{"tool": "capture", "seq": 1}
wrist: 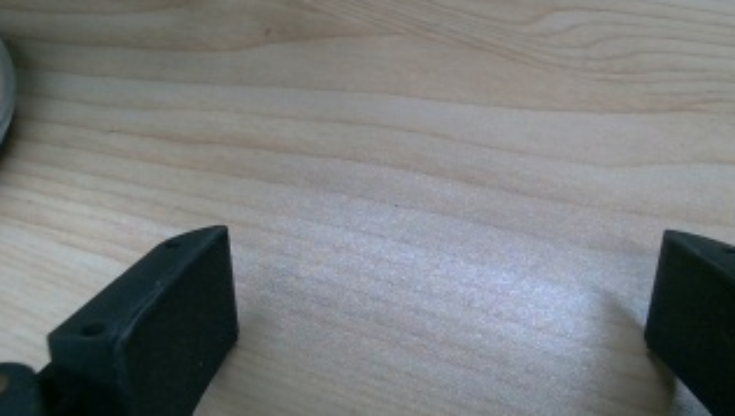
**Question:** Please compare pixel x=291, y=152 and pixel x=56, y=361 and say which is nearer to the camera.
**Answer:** It's pixel x=56, y=361.

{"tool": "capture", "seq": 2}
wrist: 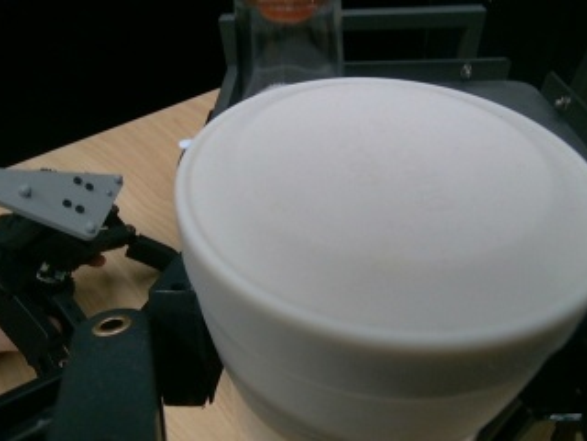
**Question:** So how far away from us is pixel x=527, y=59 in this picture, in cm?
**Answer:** 185.0 cm.

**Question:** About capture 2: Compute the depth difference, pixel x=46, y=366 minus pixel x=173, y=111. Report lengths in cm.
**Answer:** -28.0 cm, approximately.

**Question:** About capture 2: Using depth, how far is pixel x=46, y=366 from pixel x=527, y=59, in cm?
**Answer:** They're about 223.4 cm apart.

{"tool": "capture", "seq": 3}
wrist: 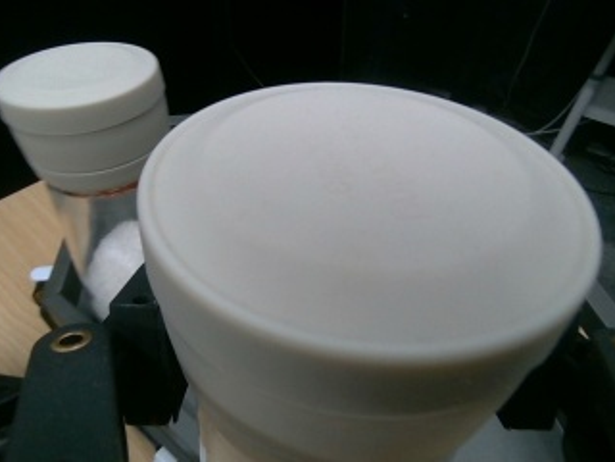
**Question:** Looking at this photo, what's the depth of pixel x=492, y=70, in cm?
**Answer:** Estimated at 191.8 cm.

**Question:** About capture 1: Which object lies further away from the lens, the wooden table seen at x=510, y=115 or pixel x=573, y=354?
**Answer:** I think the wooden table seen at x=510, y=115.

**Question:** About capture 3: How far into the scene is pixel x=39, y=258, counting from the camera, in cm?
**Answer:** Around 37.4 cm.

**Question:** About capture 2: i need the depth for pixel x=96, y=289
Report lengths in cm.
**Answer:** The camera is 27.9 cm from pixel x=96, y=289.

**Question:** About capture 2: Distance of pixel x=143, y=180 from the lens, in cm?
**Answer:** It's roughly 38.9 cm from the lens.

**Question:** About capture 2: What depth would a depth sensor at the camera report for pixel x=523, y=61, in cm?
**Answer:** Its depth is about 185.0 cm.

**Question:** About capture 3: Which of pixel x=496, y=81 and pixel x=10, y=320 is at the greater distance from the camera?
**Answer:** I think pixel x=496, y=81.

